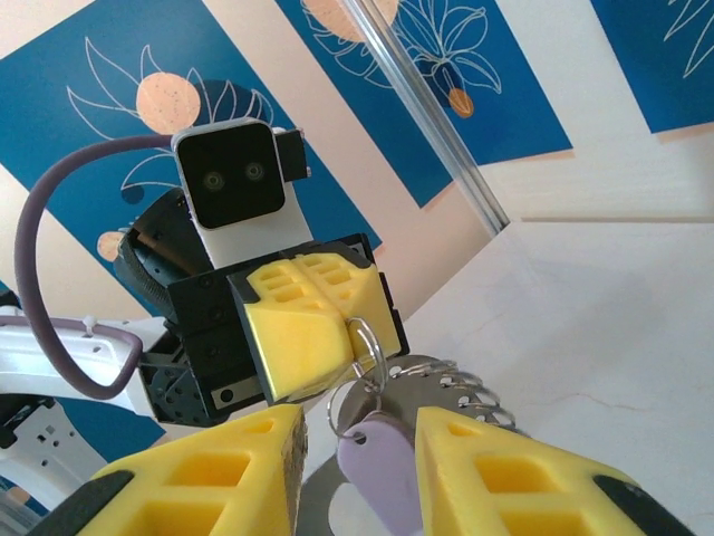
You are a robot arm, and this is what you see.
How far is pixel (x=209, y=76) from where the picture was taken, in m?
Approx. 0.757 m
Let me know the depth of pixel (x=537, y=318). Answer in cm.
Approx. 61.2 cm
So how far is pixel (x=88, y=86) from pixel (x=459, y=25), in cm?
Approx. 59.9 cm
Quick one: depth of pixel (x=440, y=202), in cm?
Approx. 92.4 cm
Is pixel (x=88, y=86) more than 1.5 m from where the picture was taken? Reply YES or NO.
NO
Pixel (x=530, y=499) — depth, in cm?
Approx. 5.8 cm
